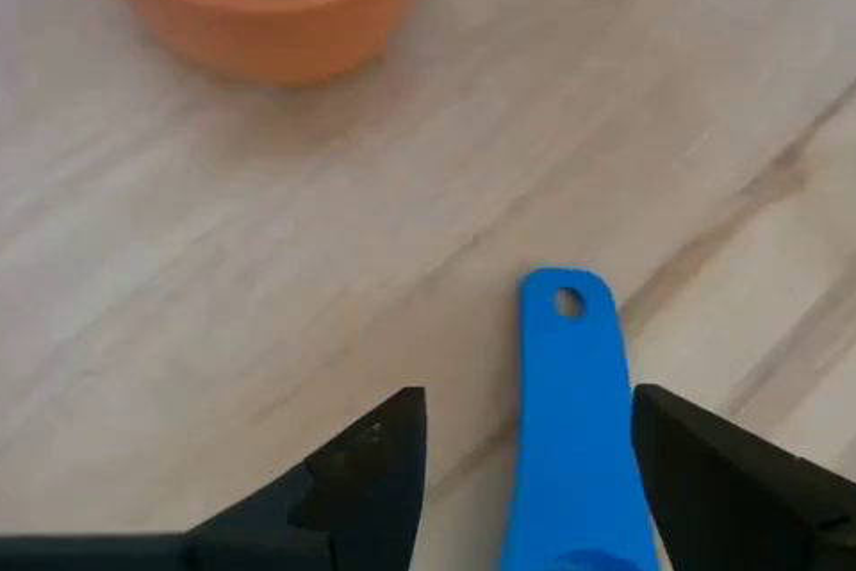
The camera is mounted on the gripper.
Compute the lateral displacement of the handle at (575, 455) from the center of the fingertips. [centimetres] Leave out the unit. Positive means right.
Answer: +1.7
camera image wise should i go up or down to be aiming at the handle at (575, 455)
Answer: down
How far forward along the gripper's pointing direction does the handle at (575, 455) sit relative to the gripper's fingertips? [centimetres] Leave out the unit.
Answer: 4.4
